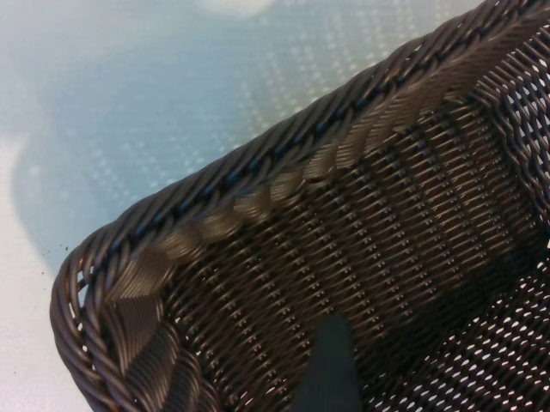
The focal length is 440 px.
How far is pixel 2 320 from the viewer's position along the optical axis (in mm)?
285
